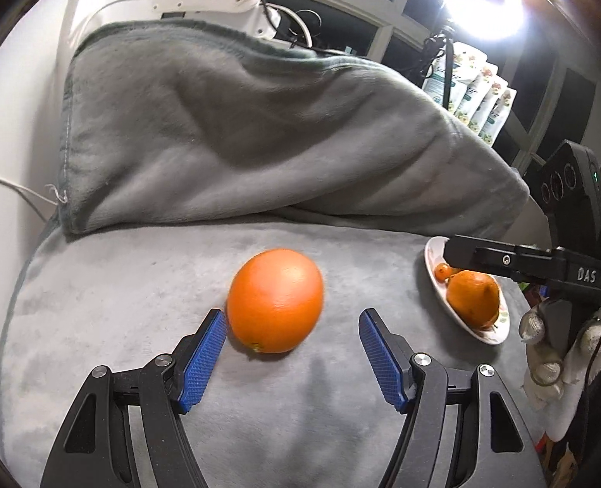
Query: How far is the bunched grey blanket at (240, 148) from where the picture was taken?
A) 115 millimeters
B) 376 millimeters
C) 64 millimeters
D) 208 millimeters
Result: D)
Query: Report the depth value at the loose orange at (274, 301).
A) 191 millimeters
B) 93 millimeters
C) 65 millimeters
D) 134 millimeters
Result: D)
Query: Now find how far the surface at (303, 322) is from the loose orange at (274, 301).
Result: 24 millimeters
